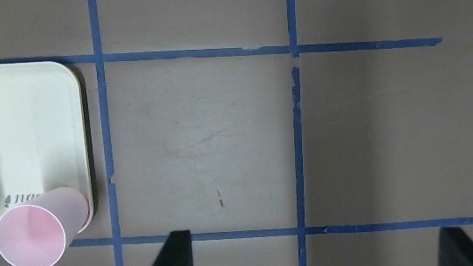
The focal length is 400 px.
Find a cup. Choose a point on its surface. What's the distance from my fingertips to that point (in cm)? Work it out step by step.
Where the fingertips would meet: pixel (313, 237), depth ≈ 16.0 cm
Cup: pixel (39, 228), depth ≈ 48.7 cm
Ahead = object depth - fingertip depth = 48.7 - 16.0 = 32.7 cm
Right of the fingertips ≈ -30.4 cm
Down from the fingertips ≈ 10.6 cm
Total distance = sqrt(ahead^2 + right^2 + down^2) = sqrt(32.7^2 + (-30.4)^2 + 10.6^2) = 45.9 cm
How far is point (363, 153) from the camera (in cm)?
52.5
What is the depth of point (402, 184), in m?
0.532
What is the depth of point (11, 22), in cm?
49.0
